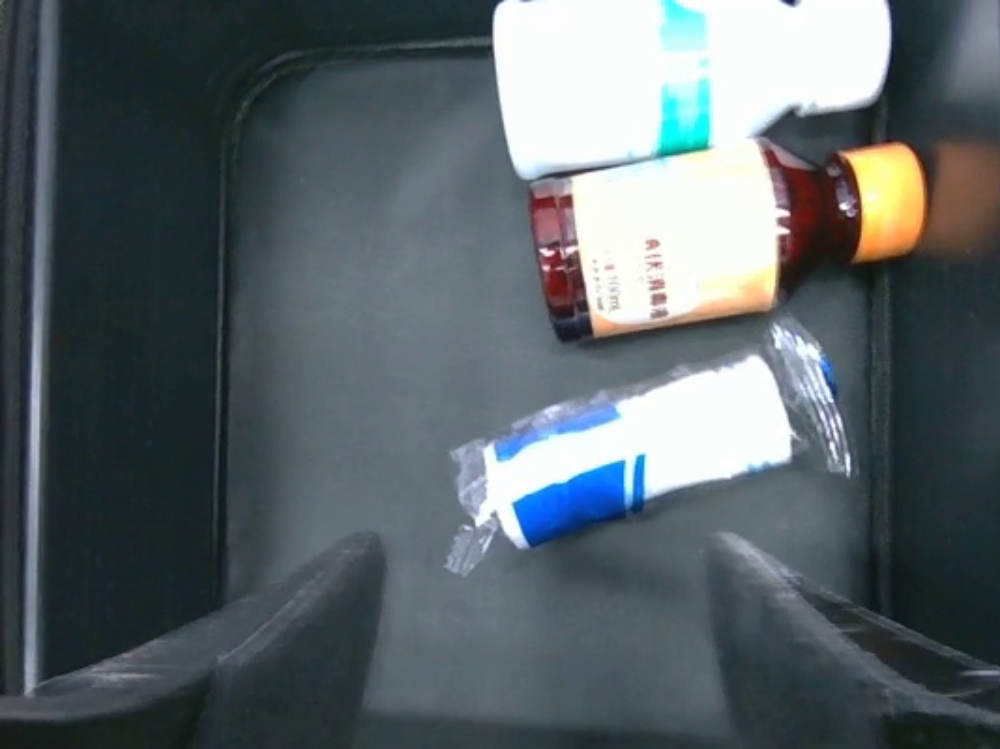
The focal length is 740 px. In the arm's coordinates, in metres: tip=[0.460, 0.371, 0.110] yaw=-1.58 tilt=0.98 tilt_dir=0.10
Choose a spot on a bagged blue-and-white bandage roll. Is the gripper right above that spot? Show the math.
Bagged blue-and-white bandage roll: at (577, 467)
Going straight down, the gripper lands at: (584, 544)
Error right in the picture ≈ 0.003 m
Error up in the picture ≈ 0.020 m
Picture right, in the arm's axes = (cos(yaw), sin(yaw)) = (cos(-1.58), sin(-1.58)) = (-0.009, -1.000)
Picture up, in the arm's axes = (-sin(yaw), cos(yaw)) = (1.000, -0.009)
Move = error right × picture right + error up × picture up = 0.003 × (-0.009, -1.000) + 0.020 × (1.000, -0.009) = (0.020, -0.003) m
Goal = tip + move = (0.460, 0.371) + (0.020, -0.003) = (0.480, 0.368) m
Length of the move = √(0.020² + (-0.003)²) = 0.02022 m
Lined up (within 0.02 m)? 0.02022 ≥ 0.02, so no
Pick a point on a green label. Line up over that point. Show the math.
Green label: at (686, 130)
Going straight down, the gripper lands at: (584, 544)
Error right in the picture ≈ 0.032 m
Error up in the picture ≈ 0.105 m
Picture right, in the arm's axes = (cos(yaw), sin(yaw)) = (cos(-1.58), sin(-1.58)) = (-0.009, -1.000)
Picture up, in the arm's axes = (-sin(yaw), cos(yaw)) = (1.000, -0.009)
Move = error right × picture right + error up × picture up = 0.032 × (-0.009, -1.000) + 0.105 × (1.000, -0.009) = (0.105, -0.033) m
Goal = tip + move = (0.460, 0.371) + (0.105, -0.033) = (0.565, 0.338) m
Length of the move = √(0.105² + (-0.033)²) = 0.110 m
Already lined up (within 0.02 m)? 0.110 ≥ 0.02, so no
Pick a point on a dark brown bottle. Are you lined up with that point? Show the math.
Dark brown bottle: at (669, 242)
Going straight down, the gripper lands at: (584, 544)
Error right in the picture ≈ 0.027 m
Error up in the picture ≈ 0.073 m
Picture right, in the arm's axes = (cos(yaw), sin(yaw)) = (cos(-1.58), sin(-1.58)) = (-0.009, -1.000)
Picture up, in the arm's axes = (-sin(yaw), cos(yaw)) = (1.000, -0.009)
Move = error right × picture right + error up × picture up = 0.027 × (-0.009, -1.000) + 0.073 × (1.000, -0.009) = (0.073, -0.028) m
Goal = tip + move = (0.460, 0.371) + (0.073, -0.028) = (0.533, 0.343) m
Length of the move = √(0.073² + (-0.028)²) = 0.078 m
Lined up (within 0.02 m)? 0.078 ≥ 0.02, so no
